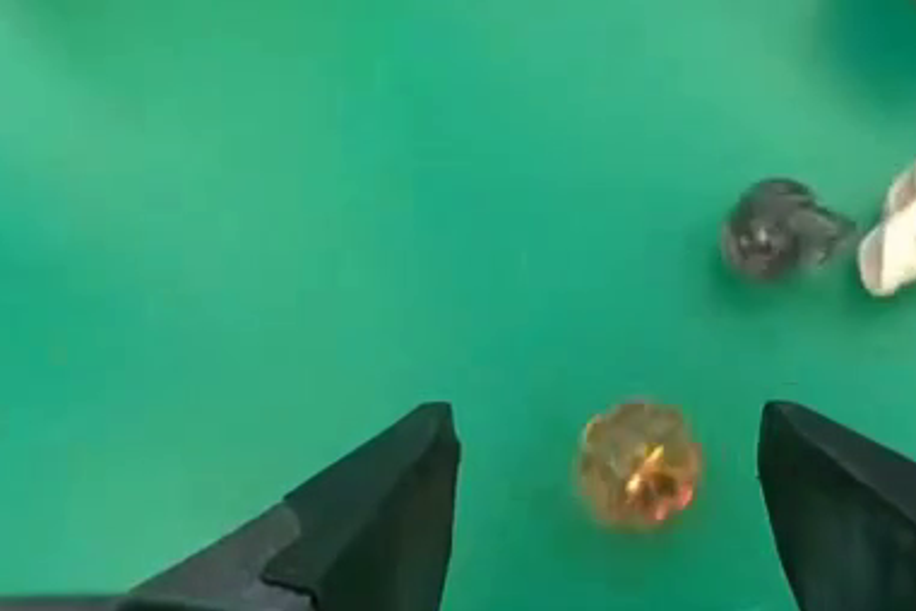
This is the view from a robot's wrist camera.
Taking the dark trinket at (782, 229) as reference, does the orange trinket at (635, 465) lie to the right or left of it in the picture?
Left

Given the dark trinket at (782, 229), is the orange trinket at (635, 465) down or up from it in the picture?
Down

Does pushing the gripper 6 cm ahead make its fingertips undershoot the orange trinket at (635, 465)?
No

